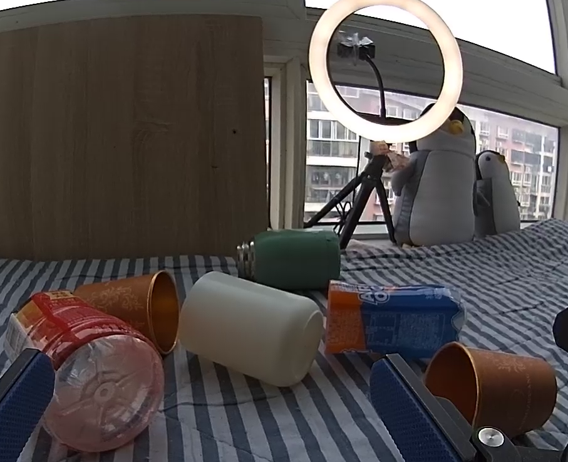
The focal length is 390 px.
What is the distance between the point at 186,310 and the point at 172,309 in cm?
6.5

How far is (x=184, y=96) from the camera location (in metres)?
0.56

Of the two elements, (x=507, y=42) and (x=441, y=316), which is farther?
(x=507, y=42)

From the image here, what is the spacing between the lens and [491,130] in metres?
0.86

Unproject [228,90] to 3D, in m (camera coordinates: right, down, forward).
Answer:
(-0.082, -0.222, 0.577)

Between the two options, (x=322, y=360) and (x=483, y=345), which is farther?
(x=483, y=345)

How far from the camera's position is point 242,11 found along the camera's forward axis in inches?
23.42

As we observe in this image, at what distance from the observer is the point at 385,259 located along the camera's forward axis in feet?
1.98

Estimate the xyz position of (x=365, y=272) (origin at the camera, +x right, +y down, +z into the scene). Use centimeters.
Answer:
(11.9, 5.9, 55.0)

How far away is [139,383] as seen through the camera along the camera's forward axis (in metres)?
0.20

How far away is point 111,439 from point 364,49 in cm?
66.1

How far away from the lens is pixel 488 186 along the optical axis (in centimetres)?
76.4

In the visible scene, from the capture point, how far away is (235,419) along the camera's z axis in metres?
0.24

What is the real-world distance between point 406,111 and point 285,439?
1.818 feet

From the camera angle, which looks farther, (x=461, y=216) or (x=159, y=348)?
(x=461, y=216)

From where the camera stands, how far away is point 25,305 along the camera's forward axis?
0.22m

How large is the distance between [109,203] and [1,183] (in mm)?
191

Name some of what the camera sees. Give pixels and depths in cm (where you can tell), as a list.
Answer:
- white cup (251,333): 26.8 cm
- red-labelled clear bottle (91,374)
- wooden board (105,138): 53.4 cm
